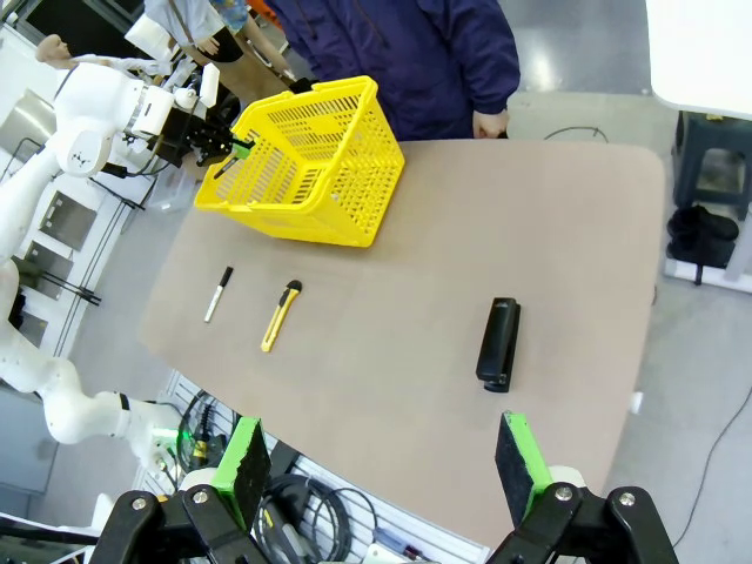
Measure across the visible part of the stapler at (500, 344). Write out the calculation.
Actual size ~ 4.2 cm
Edge pixels: (482, 342), (515, 346)
Apparent size = sqrt((515 - 482)**2 + (346 - 342)**2) = 33 px
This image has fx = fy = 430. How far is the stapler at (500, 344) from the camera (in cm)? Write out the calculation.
Distance from the camera = focal length * actual size / apparent size = 430 * 4.2 / 33 = 54.7 cm
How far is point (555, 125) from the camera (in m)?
1.697
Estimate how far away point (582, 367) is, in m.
0.479
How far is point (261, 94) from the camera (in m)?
2.099
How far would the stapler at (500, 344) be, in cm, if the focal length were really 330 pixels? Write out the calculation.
Distance from the camera = focal length * actual size / apparent size = 330 * 4.2 / 33 = 42.0 cm
